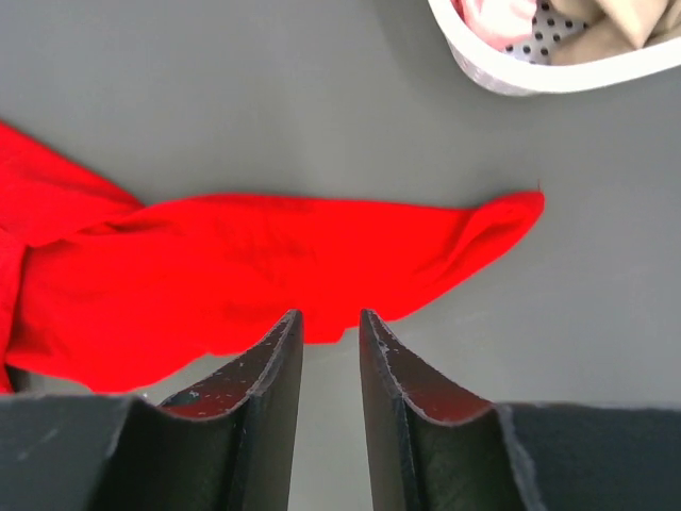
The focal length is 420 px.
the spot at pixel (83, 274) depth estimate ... 0.310 m
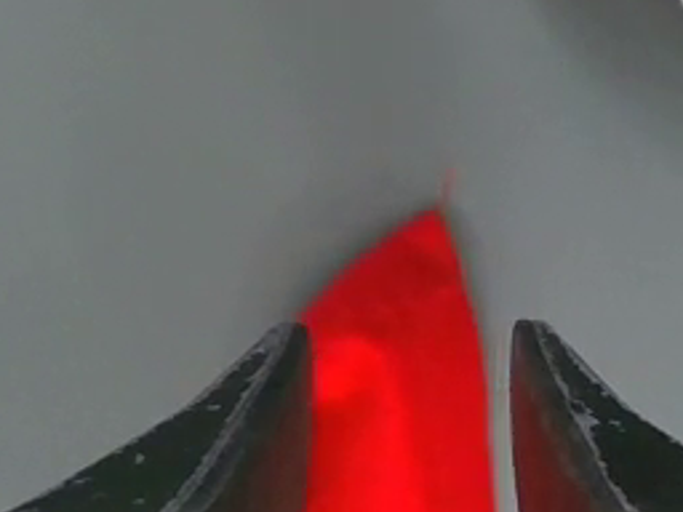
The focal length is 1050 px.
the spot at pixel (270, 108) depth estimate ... 0.216 m
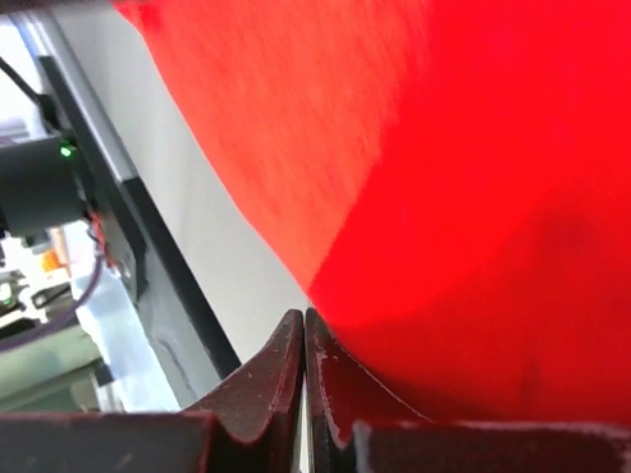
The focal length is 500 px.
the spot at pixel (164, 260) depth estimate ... 0.285 m
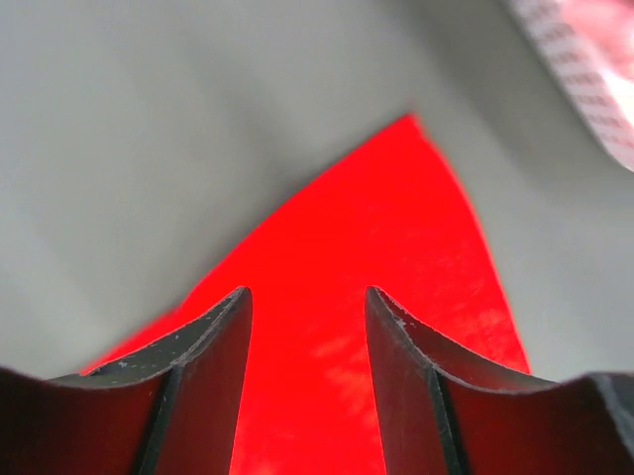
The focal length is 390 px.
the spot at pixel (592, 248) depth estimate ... 0.215 m
